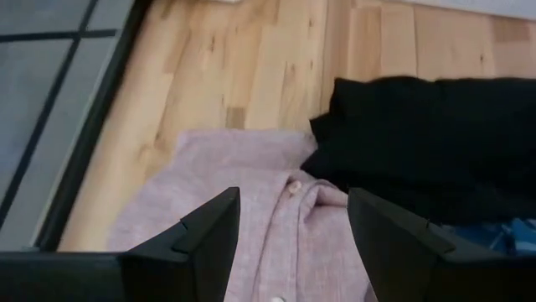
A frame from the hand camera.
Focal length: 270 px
offset from gripper axis to the pink woven fabric garment @ 296,264 = 1 centimetre to the right; 11 centimetres down.
lateral gap to the black garment @ 427,142 = 13 centimetres to the right.
end effector to the pink woven fabric garment @ 296,264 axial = 8 centimetres.
camera depth of the black garment @ 427,142 = 24 centimetres.
